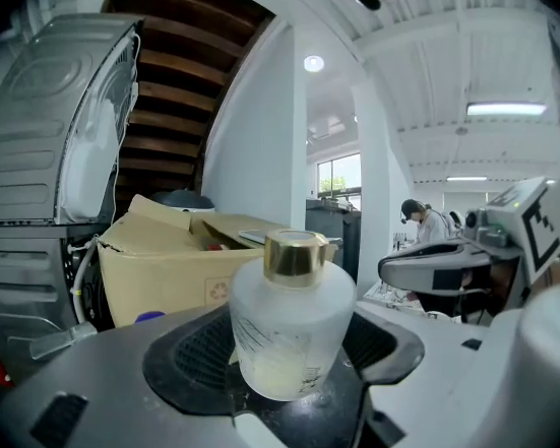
Operator: Give the depth of the frosted bottle @ (292, 319) relative to the camera. [millimetres]
Robot: About 64 mm from the camera.
Operator: If you measured straight from the frosted bottle @ (292, 319) to pixel (203, 201) with a ruler, what would you get? [millimetres]
Robot: About 1193 mm.
Operator: Which is further into the scene, pixel (314, 157) or pixel (389, 200)?
Robot: Pixel (314, 157) is the farther one.
Operator: In terms of distance to the camera, which is greater: pixel (298, 368) or pixel (203, 201)?
Robot: Pixel (203, 201) is further away.
Operator: Say how far pixel (294, 361) is from pixel (389, 200). [millimetres]
Robot: Around 1286 mm, point to point.
